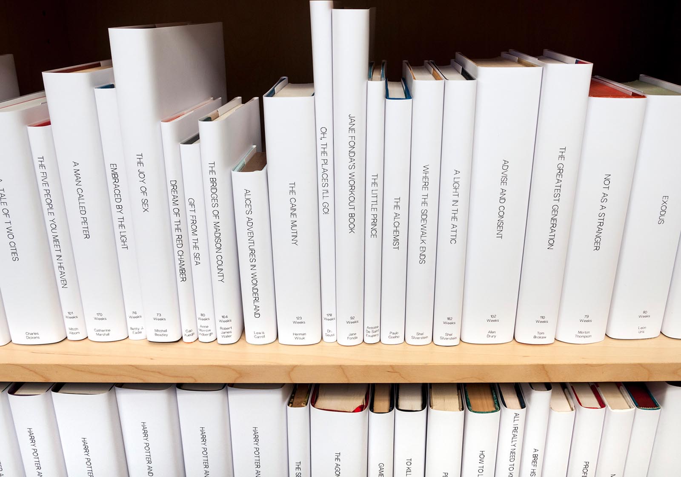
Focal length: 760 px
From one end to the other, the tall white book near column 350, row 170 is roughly 28.0 centimetres.
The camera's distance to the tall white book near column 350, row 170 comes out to 63.8 centimetres.
